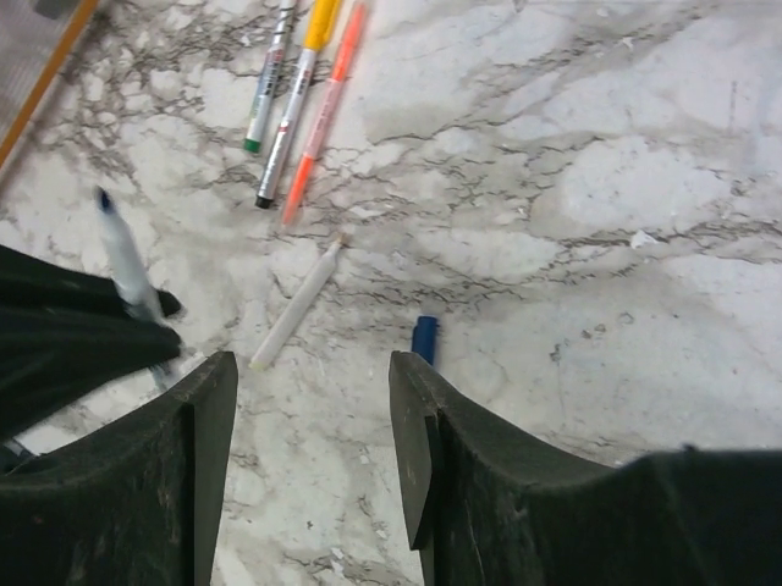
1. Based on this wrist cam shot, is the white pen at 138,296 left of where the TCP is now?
Yes
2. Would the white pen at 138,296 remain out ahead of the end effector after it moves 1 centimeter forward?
Yes
